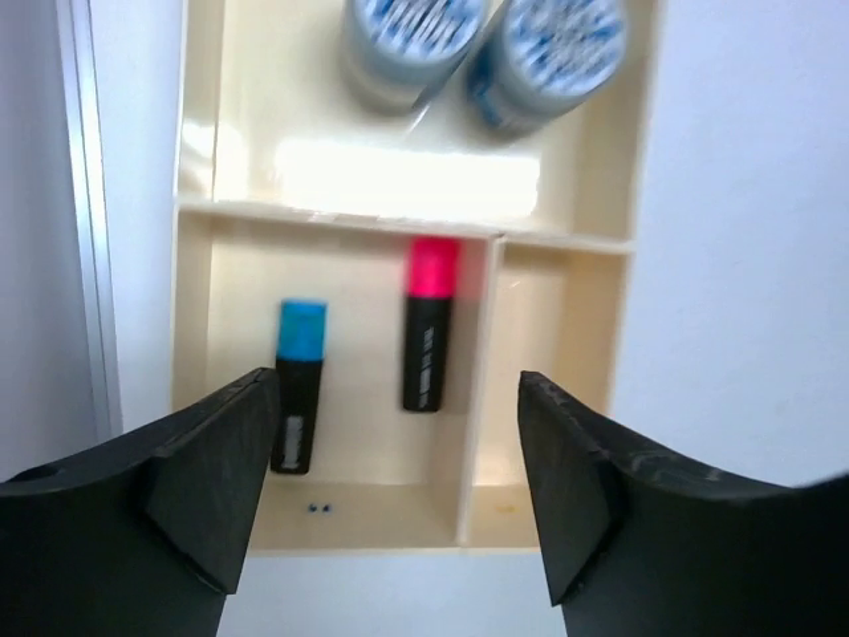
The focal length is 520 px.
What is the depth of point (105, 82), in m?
0.277
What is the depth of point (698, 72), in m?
0.336
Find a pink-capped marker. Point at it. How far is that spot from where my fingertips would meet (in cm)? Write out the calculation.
Where the fingertips would meet: at (395, 382), depth: about 14.9 cm
Pink-capped marker: at (431, 275), depth: about 30.4 cm
Forward = object depth - fingertip depth = 30.4 - 14.9 = 15.5 cm
Right of the fingertips: about 1.5 cm
Down from the fingertips: about -4.5 cm
Distance = sqrt(forward^2 + right^2 + down^2) = sqrt(15.5^2 + 1.5^2 + (-4.5)^2) = 16.2 cm
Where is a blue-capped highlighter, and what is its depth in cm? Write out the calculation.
Position in the image: (299, 345)
Edges: (289, 472), (305, 300)
Span in the image = sqrt((305 - 289)^2 + (472 - 300)^2) = 173 px
True span: about 10.4 cm
Distance = focal length * true span / span in the image = 520 * 10.4 / 173 = 31.3 cm
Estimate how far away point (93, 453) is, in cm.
8.8
